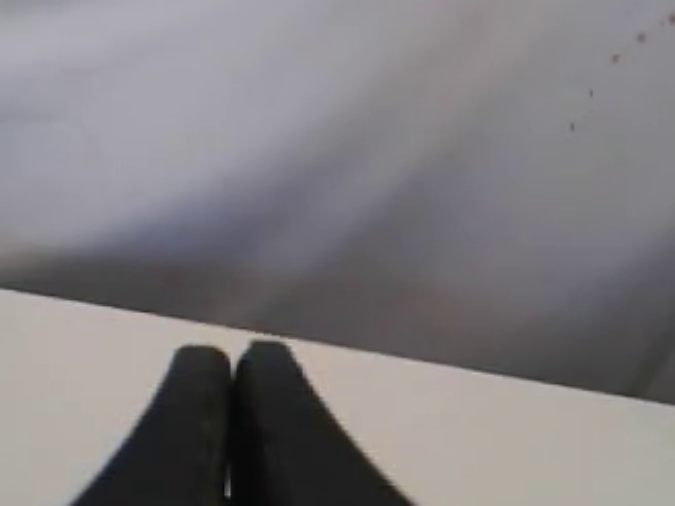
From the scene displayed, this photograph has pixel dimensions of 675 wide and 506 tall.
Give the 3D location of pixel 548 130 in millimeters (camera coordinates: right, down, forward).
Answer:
(170, -100, 844)

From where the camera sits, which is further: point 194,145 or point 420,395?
point 194,145

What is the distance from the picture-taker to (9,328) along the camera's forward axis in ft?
2.31

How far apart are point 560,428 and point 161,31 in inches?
16.58

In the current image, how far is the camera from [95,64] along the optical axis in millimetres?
796

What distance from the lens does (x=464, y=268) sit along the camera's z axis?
90.9 centimetres

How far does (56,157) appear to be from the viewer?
837 millimetres

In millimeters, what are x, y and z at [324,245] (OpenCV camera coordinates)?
(-12, -6, 890)

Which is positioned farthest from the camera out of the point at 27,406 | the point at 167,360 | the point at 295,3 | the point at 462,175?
the point at 462,175

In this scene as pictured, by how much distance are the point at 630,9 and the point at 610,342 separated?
0.31 m

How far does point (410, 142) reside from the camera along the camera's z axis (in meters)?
0.84

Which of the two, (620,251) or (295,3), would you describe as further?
(620,251)

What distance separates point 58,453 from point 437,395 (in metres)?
0.28

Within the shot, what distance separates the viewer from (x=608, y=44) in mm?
809

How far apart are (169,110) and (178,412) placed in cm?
74.2

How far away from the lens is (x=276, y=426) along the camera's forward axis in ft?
0.31

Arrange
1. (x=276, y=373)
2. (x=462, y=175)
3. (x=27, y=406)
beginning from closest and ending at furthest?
(x=276, y=373) < (x=27, y=406) < (x=462, y=175)

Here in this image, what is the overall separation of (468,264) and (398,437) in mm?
244

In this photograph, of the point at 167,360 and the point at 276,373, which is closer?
the point at 276,373

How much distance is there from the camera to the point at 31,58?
793mm

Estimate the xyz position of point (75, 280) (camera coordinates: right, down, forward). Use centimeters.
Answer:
(-23.6, 2.6, 89.8)

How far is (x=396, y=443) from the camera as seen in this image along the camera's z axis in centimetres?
69.9

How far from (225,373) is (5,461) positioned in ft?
1.77
